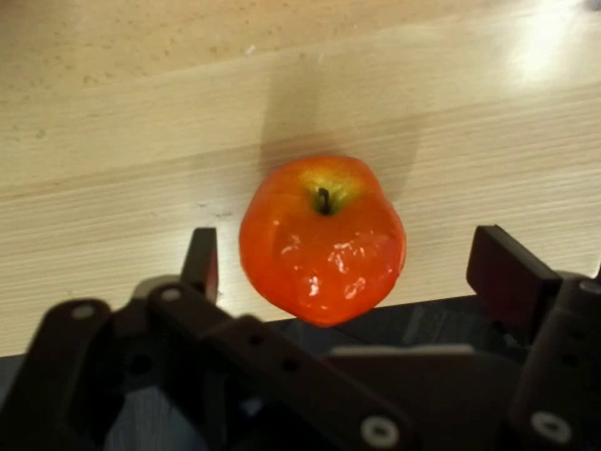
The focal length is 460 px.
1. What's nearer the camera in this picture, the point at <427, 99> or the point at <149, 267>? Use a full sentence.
In this photo, of the point at <427, 99> and the point at <149, 267>, the one closer to the camera is the point at <427, 99>.
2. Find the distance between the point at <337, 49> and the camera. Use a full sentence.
The distance between the lens and the point at <337, 49> is 8.6 inches.
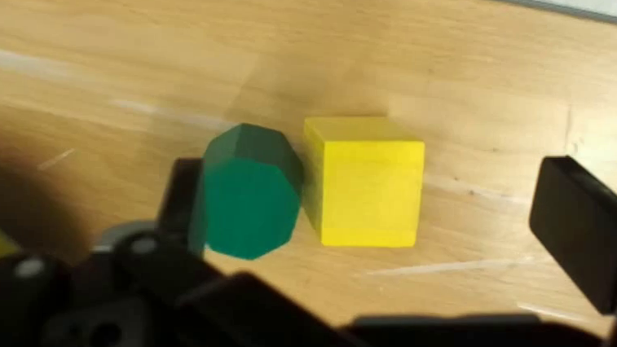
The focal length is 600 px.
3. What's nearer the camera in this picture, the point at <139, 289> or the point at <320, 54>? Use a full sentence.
In this photo, of the point at <139, 289> and the point at <320, 54>, the one closer to the camera is the point at <139, 289>.
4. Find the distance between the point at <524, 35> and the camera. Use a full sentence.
The distance between the lens and the point at <524, 35> is 8.5 inches.
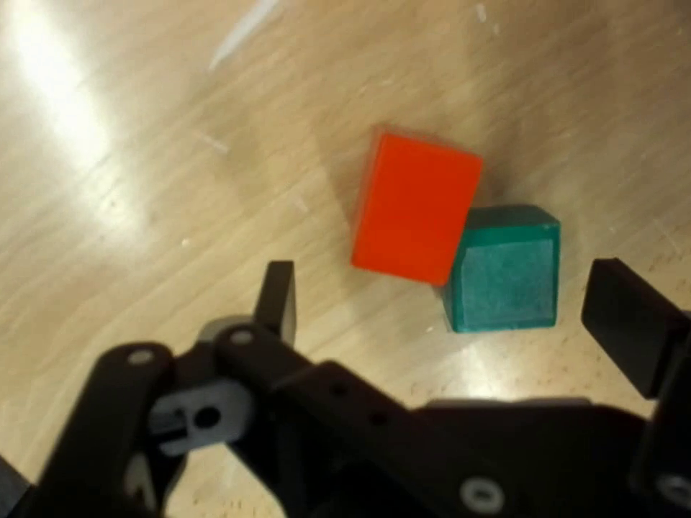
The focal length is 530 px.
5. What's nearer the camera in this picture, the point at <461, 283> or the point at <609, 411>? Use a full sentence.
In this photo, of the point at <461, 283> and the point at <609, 411>, the one closer to the camera is the point at <609, 411>.
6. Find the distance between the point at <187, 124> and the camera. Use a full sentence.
The distance between the lens and the point at <187, 124> is 6.6 inches.
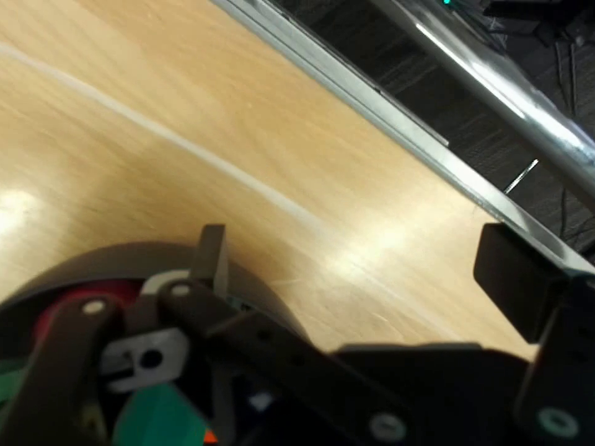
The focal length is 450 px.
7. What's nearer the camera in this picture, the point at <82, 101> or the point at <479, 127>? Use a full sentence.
In this photo, of the point at <82, 101> and the point at <479, 127>, the one closer to the camera is the point at <82, 101>.
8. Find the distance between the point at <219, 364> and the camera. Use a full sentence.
The distance between the lens and the point at <219, 364> is 3.7 inches.
